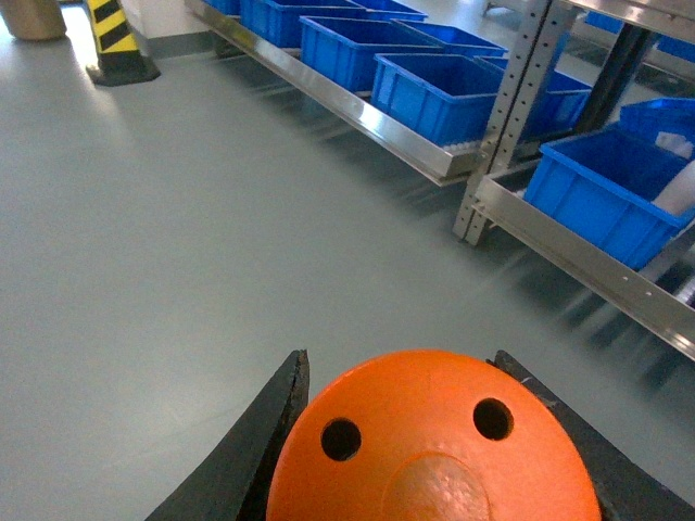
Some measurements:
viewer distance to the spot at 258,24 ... 1.932m
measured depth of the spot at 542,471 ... 0.068m
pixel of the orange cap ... 429,445
